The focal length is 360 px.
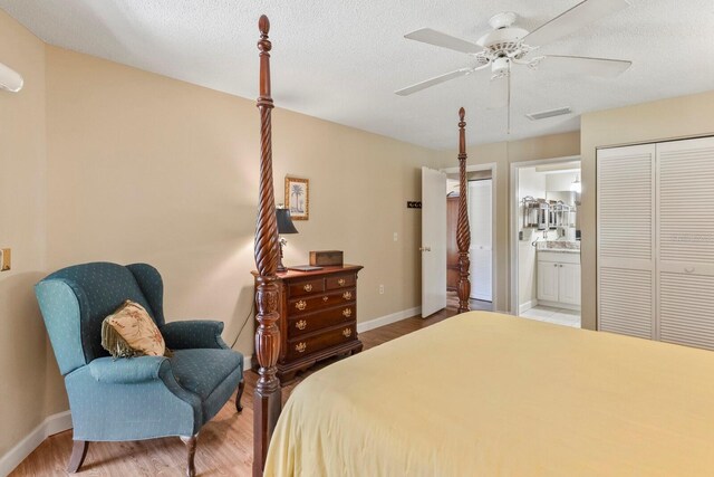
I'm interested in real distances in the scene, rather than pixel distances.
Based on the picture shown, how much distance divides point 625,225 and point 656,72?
56.2 inches

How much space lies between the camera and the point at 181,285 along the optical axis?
9.16 ft

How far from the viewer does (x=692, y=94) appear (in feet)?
10.3

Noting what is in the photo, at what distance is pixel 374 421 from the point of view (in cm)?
112

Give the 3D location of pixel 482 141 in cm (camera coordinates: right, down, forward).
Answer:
(171, -132, 484)

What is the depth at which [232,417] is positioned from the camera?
7.98 feet

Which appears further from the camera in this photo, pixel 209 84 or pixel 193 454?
pixel 209 84

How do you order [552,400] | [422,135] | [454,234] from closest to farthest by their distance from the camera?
1. [552,400]
2. [422,135]
3. [454,234]

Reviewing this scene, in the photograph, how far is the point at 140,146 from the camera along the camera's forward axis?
258 cm

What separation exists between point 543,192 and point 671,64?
3587 millimetres

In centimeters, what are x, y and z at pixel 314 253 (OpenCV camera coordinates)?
(-42, 14, 350)

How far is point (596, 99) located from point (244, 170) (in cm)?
325

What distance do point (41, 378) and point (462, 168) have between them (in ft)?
10.1

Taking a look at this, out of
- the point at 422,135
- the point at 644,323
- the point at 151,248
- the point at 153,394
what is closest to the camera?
the point at 153,394

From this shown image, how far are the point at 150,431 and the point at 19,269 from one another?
1166mm

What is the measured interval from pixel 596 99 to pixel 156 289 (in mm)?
3981

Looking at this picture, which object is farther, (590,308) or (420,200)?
(420,200)

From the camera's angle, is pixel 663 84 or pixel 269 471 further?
pixel 663 84

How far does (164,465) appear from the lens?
6.40ft

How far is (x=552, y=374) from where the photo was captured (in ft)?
4.59

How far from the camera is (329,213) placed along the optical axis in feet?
12.8

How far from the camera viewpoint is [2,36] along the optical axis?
1871 millimetres

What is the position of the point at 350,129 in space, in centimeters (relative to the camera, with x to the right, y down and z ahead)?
(-7, -128, 415)
